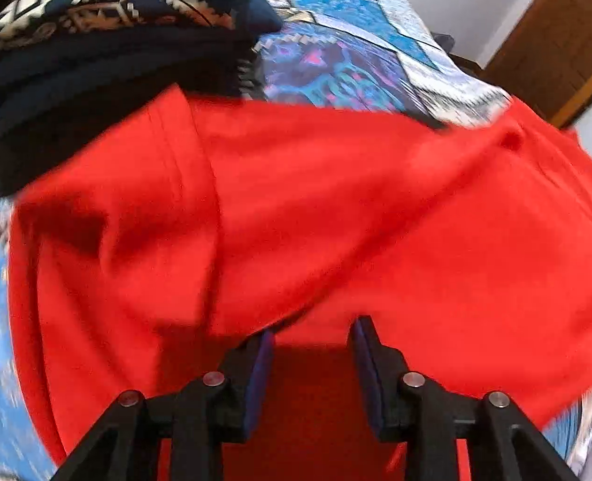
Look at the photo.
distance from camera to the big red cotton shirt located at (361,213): 13.7 cm
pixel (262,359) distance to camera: 9.3 cm
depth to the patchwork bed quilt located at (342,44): 27.0 cm
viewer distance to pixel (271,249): 12.6 cm
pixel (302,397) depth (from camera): 10.3 cm
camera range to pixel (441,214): 14.7 cm
